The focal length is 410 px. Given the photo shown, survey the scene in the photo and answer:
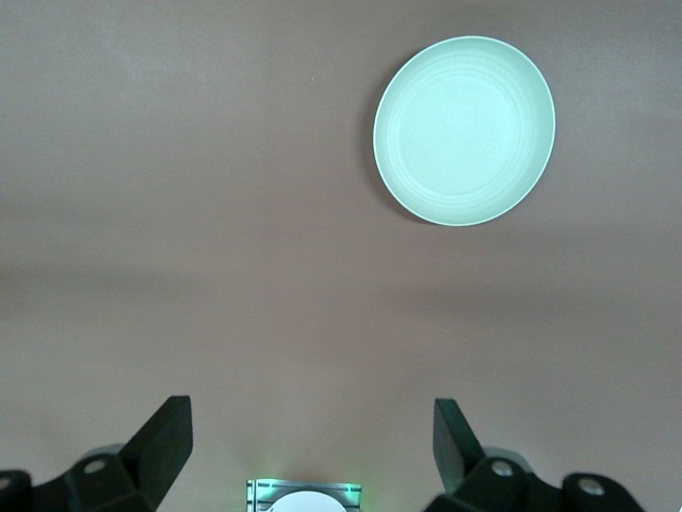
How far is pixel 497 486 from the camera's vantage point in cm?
9.8

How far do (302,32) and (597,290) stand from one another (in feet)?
1.746

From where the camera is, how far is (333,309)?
1.964 feet

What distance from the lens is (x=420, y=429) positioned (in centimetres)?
65.9

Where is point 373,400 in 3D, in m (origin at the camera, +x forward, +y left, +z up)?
(0.643, -0.046, -0.223)

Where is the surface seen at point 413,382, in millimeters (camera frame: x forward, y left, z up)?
(633, -108, -192)

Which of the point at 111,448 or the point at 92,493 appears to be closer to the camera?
the point at 92,493

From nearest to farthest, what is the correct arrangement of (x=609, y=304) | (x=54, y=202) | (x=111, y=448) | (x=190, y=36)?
(x=190, y=36), (x=54, y=202), (x=609, y=304), (x=111, y=448)

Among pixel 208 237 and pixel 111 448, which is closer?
pixel 208 237

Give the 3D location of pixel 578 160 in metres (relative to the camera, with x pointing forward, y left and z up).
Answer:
(0.538, -0.308, 0.128)

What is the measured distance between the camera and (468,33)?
19.51 inches

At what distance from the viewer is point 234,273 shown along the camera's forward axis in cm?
58.2

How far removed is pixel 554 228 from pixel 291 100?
0.392 metres

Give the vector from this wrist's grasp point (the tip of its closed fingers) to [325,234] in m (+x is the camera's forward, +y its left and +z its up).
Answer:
(0.403, 0.014, 0.092)

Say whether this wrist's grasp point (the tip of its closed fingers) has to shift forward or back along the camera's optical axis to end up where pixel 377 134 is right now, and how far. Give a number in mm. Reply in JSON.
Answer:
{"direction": "forward", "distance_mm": 351}

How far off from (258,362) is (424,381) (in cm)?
25.5

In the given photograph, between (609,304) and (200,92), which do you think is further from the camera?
(609,304)

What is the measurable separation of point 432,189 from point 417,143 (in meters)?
0.062

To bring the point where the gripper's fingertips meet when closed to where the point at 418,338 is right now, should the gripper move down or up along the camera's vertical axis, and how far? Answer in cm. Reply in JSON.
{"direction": "down", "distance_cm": 6.0}

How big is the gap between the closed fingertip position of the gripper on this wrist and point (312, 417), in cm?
52.7

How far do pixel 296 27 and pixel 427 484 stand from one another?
71.8 centimetres

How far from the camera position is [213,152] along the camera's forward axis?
0.534 metres

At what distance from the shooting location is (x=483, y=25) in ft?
1.617

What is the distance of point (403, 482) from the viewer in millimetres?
690

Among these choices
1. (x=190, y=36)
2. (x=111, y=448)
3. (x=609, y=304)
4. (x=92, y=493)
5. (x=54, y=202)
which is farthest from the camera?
(x=111, y=448)

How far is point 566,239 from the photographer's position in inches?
22.37

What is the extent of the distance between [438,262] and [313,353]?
0.747 feet
